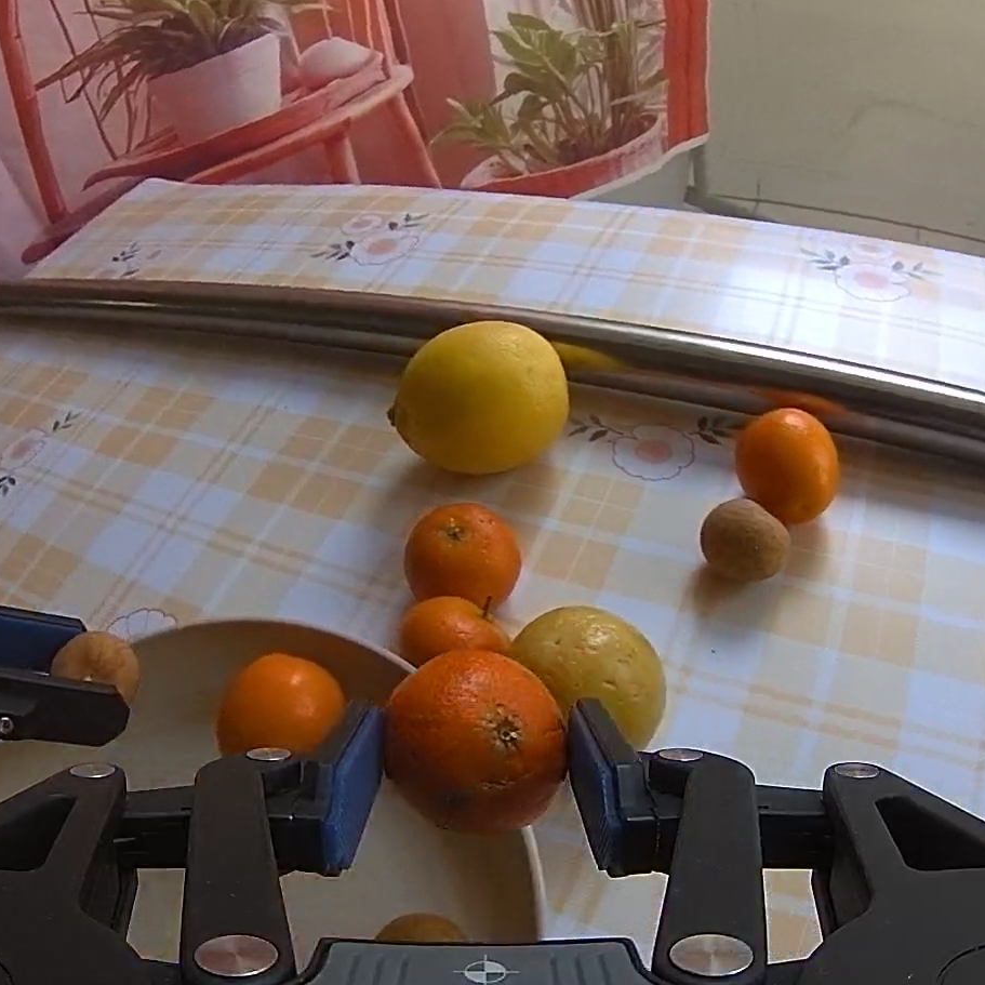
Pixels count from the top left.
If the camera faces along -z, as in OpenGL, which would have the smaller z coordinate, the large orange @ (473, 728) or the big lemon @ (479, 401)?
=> The big lemon.
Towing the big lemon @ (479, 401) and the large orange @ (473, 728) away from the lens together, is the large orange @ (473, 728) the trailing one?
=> Yes.
